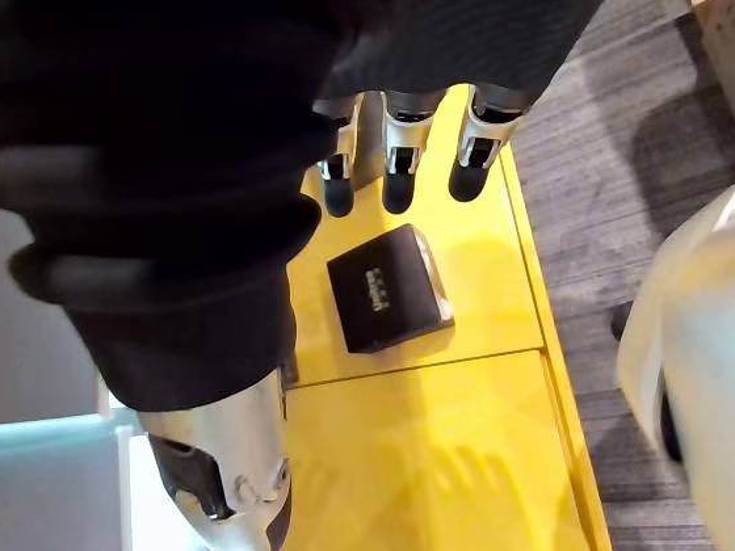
distance camera the black housing at (383, 293)
Measure in centimetres. Digits only.
41.6
Hey, which is nearer the camera, the point at (91, 486) or the point at (633, 458)?
point at (633, 458)
Distance, the point at (299, 285) to the point at (108, 326)? Measure in centimetres. Digits only.
43.8
